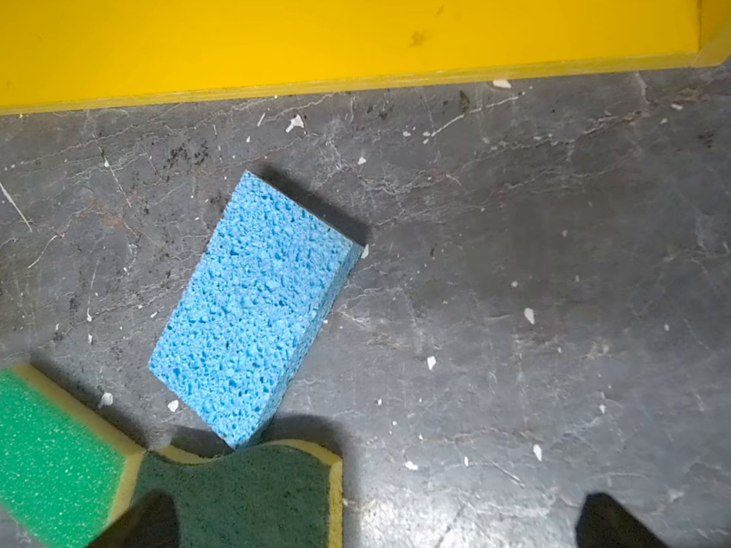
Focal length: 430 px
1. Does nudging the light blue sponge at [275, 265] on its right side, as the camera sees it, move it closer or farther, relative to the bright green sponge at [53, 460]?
closer
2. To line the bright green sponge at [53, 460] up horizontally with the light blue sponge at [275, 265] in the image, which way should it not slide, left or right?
left
